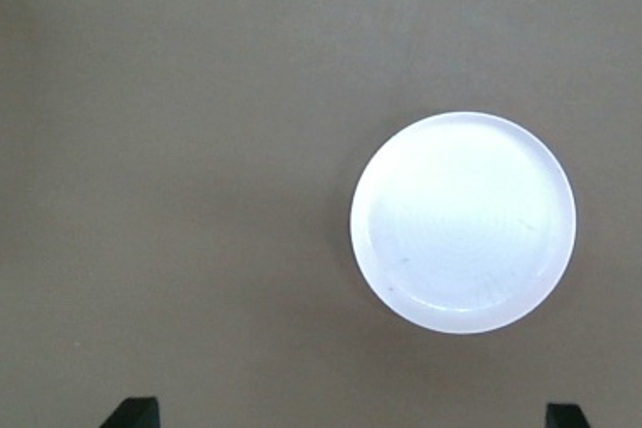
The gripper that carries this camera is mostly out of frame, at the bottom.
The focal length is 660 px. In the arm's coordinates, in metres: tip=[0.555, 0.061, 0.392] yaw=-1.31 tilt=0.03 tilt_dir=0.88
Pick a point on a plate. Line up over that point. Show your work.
Plate: pixel (462, 223)
Where the gripper would land: (394, 209)
Offset right in the image ≈ 0.058 m
Offset up in the image ≈ -0.012 m
Image right, in the arm's axes = (cos(yaw), sin(yaw)) = (cos(-1.31), sin(-1.31)) = (0.258, -0.966)
Image up, in the arm's axes = (-sin(yaw), cos(yaw)) = (0.966, 0.258)
Move = offset right · image right + offset up · image up = 0.058 · (0.258, -0.966) + (-0.012) · (0.966, 0.258) = (0.003, -0.059) m
Goal = tip + move = (0.555, 0.061) + (0.003, -0.059) = (0.558, 0.002) m
Length of the move = √(0.003² + (-0.059)²) = 0.059 m
Lined up before moving (within 0.02 m)? 0.059 ≥ 0.02, so no
